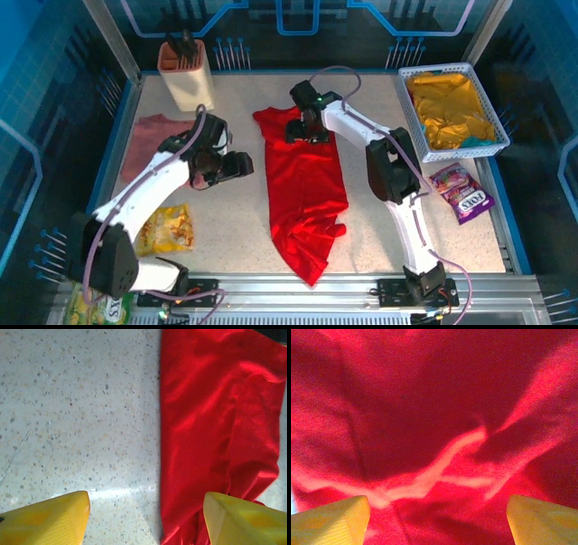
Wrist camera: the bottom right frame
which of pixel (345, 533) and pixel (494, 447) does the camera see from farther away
Pixel (494, 447).

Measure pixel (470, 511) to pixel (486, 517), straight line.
0.011 m.

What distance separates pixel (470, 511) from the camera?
0.116 m.

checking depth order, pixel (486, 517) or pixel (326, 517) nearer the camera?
Pixel (326, 517).

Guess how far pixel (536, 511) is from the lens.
0.071 m.

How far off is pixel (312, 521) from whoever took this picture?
0.069 m.

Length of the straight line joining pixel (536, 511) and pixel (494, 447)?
0.042 m.

